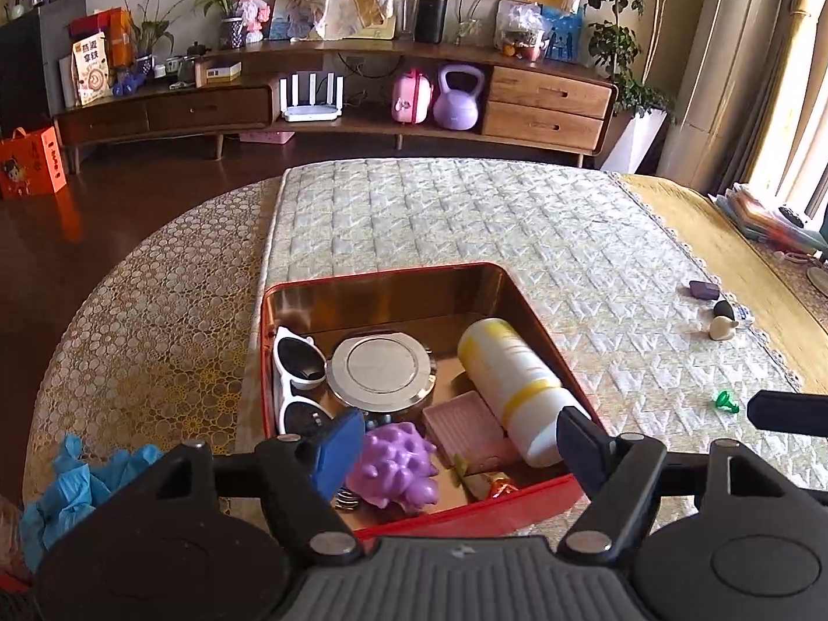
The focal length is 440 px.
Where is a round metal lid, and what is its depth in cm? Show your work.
Position in the image: (382, 371)
Edge pixels: (327, 381), (431, 367)
Size in pixels = √((431 − 327)² + (381 − 367)²) = 105 px
True size ≈ 7.0 cm
Depth = focal length × true size ÷ size in pixels = 440 × 7.0 ÷ 105 = 29.3 cm
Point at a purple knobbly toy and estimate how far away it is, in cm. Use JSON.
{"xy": [396, 470], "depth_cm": 21.1}
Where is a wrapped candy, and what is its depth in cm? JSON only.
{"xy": [495, 484], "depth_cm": 23.0}
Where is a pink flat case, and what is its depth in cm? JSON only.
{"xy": [466, 429], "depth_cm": 27.6}
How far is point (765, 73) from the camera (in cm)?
129.5
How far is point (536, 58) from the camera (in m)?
1.548
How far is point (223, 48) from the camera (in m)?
1.347
